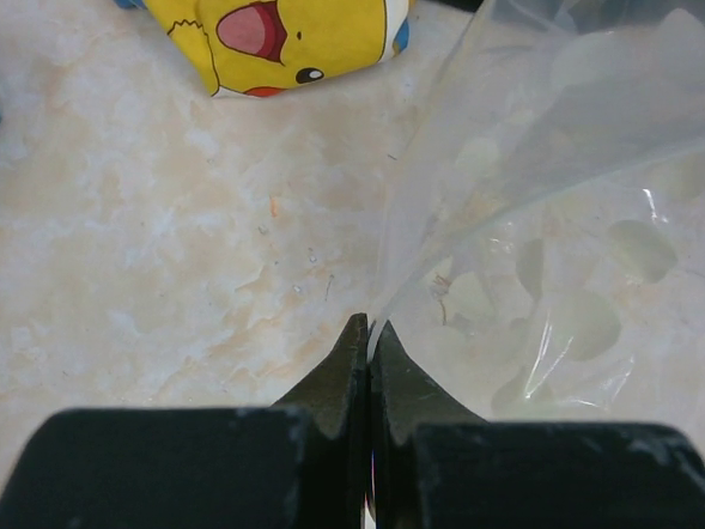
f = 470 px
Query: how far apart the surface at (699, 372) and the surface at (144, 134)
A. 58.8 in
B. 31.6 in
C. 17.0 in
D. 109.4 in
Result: C.
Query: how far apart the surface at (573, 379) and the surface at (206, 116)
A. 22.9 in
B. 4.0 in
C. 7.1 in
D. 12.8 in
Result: D.
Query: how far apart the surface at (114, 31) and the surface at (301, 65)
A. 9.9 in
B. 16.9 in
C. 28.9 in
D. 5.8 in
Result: D.
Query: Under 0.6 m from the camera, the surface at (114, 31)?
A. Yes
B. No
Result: A.
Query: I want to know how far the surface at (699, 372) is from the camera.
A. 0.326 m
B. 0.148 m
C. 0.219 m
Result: A.
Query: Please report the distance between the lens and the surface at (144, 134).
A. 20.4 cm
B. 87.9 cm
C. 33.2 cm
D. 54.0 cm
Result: C.
